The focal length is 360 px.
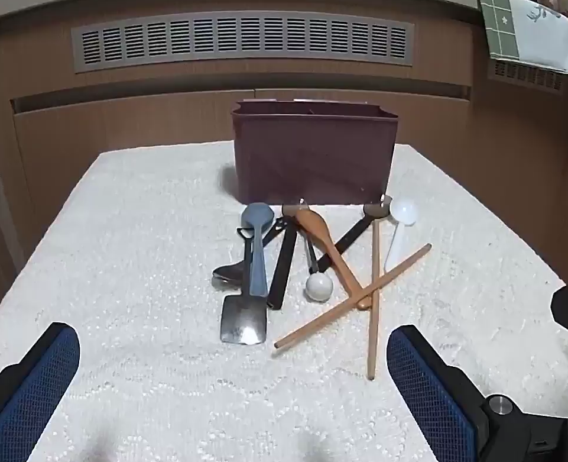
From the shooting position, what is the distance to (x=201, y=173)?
1.608 ft

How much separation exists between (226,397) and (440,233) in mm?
291

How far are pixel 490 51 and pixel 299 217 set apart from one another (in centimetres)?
51.9

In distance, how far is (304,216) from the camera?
0.367m

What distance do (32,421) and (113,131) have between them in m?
0.589

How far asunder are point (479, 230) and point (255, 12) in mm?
455

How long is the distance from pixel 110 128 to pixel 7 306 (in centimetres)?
40.7

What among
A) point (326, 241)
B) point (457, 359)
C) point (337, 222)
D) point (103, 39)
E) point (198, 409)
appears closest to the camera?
point (198, 409)

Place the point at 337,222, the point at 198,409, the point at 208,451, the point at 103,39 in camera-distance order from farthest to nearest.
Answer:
the point at 103,39
the point at 337,222
the point at 198,409
the point at 208,451

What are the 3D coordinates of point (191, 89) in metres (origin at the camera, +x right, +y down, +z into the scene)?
(-0.150, -0.237, 0.560)

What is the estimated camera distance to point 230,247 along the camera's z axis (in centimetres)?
34.1

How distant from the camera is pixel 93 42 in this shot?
0.475m

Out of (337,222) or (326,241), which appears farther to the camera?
(337,222)

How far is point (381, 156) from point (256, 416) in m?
0.312

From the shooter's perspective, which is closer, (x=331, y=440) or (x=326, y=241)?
(x=331, y=440)

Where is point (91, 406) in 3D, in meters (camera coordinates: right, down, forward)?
(-0.112, 0.109, 0.179)

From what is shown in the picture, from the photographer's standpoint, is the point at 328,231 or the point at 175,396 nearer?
the point at 175,396

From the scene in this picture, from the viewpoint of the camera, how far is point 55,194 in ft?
1.946

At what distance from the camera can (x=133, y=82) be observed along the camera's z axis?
0.531 metres

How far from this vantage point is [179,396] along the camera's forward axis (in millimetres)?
197

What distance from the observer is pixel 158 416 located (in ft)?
0.600

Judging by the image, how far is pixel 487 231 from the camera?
0.385 meters

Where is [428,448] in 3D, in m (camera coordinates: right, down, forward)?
(0.087, 0.124, 0.171)
